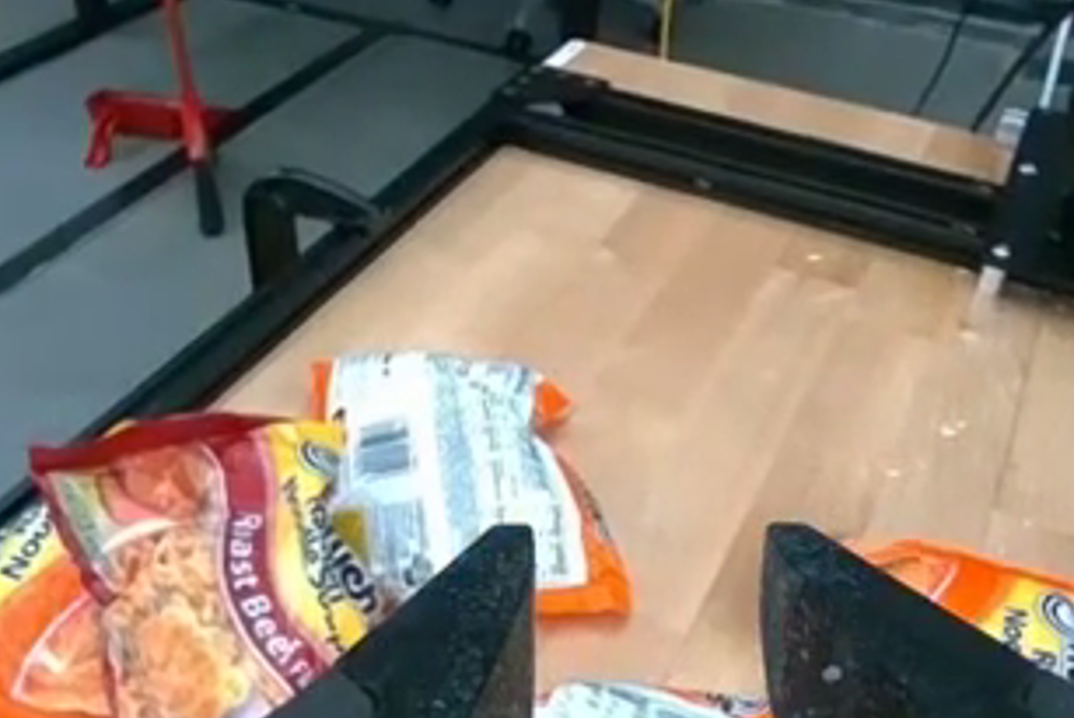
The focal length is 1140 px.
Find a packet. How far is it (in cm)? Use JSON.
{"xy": [229, 583], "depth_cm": 36.8}
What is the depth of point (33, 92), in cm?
259.1
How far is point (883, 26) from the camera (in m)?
3.159
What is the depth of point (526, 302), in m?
0.594
